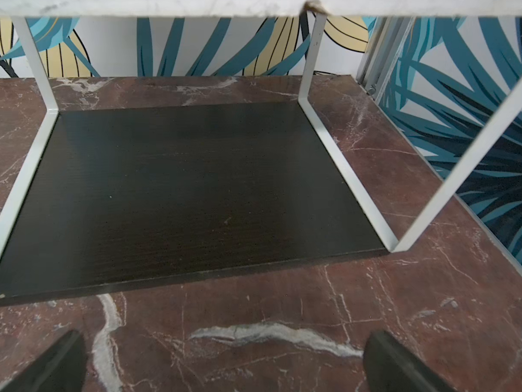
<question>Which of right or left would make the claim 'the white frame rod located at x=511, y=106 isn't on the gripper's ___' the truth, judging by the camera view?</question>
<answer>left</answer>
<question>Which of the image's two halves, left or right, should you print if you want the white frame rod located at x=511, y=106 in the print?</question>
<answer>right</answer>
